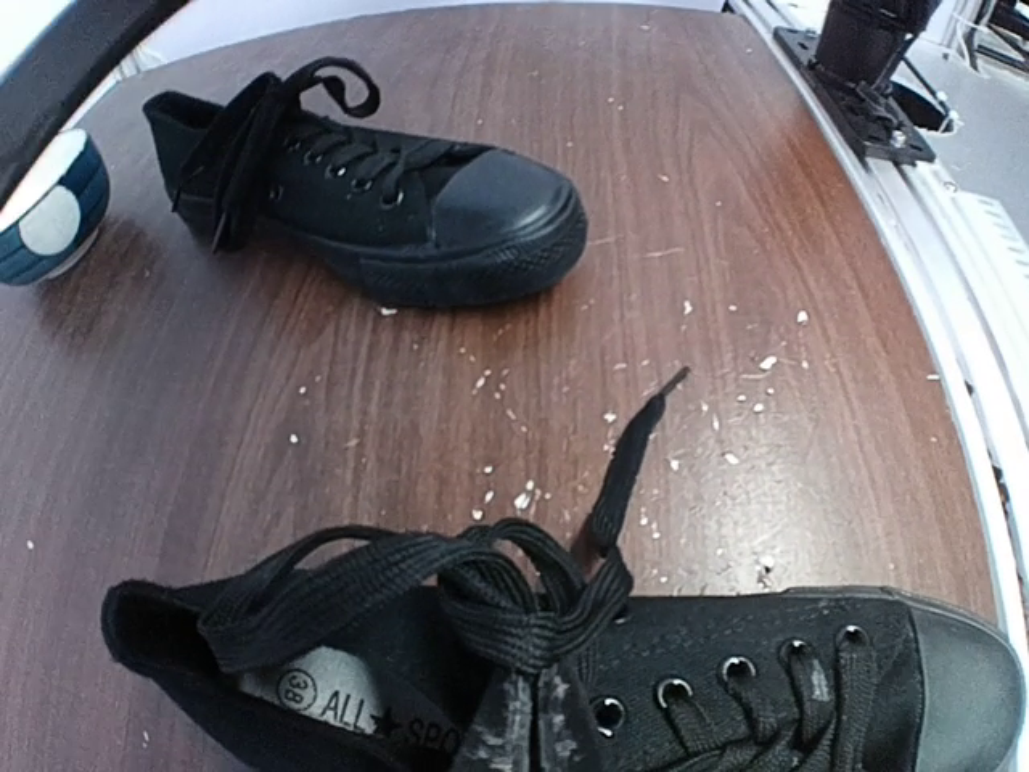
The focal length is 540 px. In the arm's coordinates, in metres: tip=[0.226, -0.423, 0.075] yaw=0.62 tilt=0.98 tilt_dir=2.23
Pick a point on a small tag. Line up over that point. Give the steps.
Small tag: at (327, 684)
Spot straight below the gripper: (545, 690)
Error right in the picture ≈ -0.061 m
Error up in the picture ≈ -0.003 m
Picture right, in the arm's axes = (cos(yaw), sin(yaw)) = (cos(0.62), sin(0.62)) = (0.814, 0.581)
Picture up, in the arm's axes = (-sin(yaw), cos(yaw)) = (-0.581, 0.814)
Move = error right × picture right + error up × picture up = -0.061 × (0.814, 0.581) + (-0.003) × (-0.581, 0.814) = (-0.048, -0.038) m
New position = tip + move = (0.226, -0.423) + (-0.048, -0.038) = (0.178, -0.461) m
Length of the move = √((-0.048)² + (-0.038)²) = 0.061 m
Lined up to begin with (within 0.02 m)? 0.061 ≥ 0.02, so no
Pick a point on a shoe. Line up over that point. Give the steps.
Shoe: at (434, 224)
Spot straight below the gripper: (545, 690)
Error right in the picture ≈ -0.038 m
Error up in the picture ≈ 0.154 m
Picture right, in the arm's axes = (cos(yaw), sin(yaw)) = (cos(0.62), sin(0.62)) = (0.814, 0.581)
Picture up, in the arm's axes = (-sin(yaw), cos(yaw)) = (-0.581, 0.814)
Move = error right × picture right + error up × picture up = -0.038 × (0.814, 0.581) + 0.154 × (-0.581, 0.814) = (-0.120, 0.103) m
New position = tip + move = (0.226, -0.423) + (-0.120, 0.103) = (0.106, -0.320) m
Length of the move = √((-0.120)² + 0.103²) = 0.158 m
Lined up to begin with (within 0.02 m)? 0.158 ≥ 0.02, so no
